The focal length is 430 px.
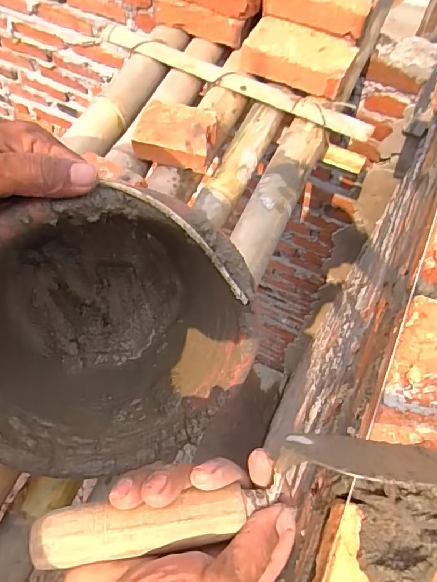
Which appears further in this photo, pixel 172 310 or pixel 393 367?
pixel 172 310

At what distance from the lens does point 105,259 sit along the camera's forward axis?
45.6cm

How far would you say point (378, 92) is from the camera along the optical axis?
0.842 metres

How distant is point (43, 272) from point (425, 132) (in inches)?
29.94

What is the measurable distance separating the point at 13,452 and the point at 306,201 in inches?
40.50

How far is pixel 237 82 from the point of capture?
66.4 centimetres

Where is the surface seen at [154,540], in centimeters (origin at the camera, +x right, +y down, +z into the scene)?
(-3.4, 13.3, 23.2)

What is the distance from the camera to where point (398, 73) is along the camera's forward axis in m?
0.787

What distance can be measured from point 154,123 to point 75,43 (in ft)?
2.305

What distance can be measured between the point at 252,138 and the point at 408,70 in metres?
0.356

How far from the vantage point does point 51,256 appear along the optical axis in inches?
16.59

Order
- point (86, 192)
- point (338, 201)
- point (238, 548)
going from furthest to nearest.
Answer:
1. point (338, 201)
2. point (86, 192)
3. point (238, 548)

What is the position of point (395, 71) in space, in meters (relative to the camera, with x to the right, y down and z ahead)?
(0.322, -0.399, 0.788)

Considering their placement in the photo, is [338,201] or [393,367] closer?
[393,367]

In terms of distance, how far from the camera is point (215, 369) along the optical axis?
409 millimetres

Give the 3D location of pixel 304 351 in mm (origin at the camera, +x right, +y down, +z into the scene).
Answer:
(397, 282, 2005)

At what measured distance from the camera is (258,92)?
66.3cm

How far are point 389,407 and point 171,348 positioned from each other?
0.225 m

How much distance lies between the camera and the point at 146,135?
1.865 ft

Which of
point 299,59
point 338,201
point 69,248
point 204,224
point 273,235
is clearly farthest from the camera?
point 338,201

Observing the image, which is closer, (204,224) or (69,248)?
(204,224)

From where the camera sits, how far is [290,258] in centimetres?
146.7

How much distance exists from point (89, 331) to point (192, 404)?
0.464 ft
